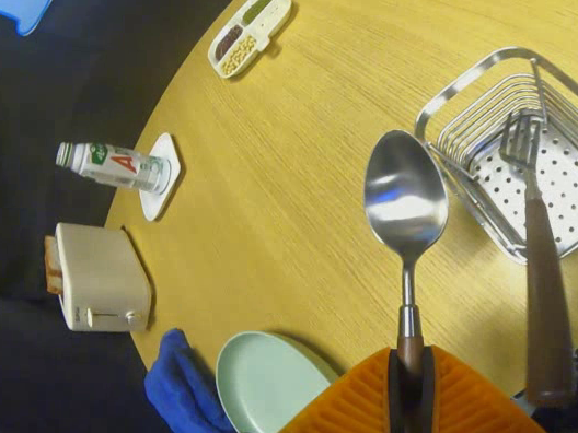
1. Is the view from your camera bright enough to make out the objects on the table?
Yes, the tabletop is well lit and the objects on it are easy to make out.
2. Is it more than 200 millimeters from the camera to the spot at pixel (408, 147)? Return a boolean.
False
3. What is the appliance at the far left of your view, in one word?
Toaster
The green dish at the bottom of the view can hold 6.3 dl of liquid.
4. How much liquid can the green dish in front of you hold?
The green dish can hold 6.3 dl of liquid.
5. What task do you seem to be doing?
You seem to be moving a spoon with your gripper, perhaps to or from the metal basket.
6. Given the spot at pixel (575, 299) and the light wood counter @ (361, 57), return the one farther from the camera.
The light wood counter @ (361, 57).
